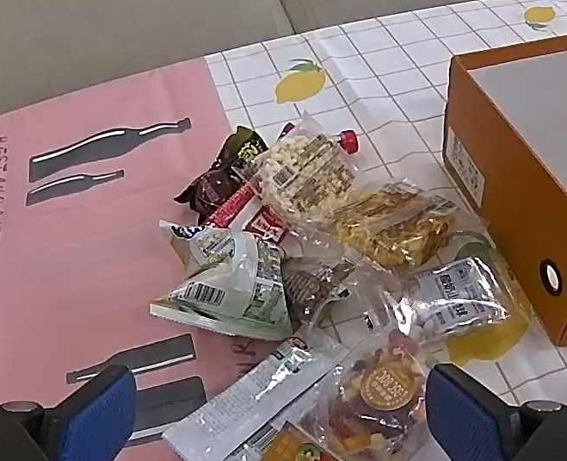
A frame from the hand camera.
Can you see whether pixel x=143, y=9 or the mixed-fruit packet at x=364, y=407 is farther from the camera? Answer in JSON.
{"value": "pixel x=143, y=9"}
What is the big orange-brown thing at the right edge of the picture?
It's an open box with a small round hole in its side.
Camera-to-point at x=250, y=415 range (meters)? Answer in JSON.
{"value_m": 0.406}
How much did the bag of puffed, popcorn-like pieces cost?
I can't tell what it cost, as no price can be made out in the photo.
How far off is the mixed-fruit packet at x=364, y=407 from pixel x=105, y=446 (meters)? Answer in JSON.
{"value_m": 0.265}
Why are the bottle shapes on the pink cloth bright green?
They aren't green; the bottle shapes printed on the pink part are dark grey.
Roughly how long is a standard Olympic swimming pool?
An Olympic swimming pool is 50 metres long.
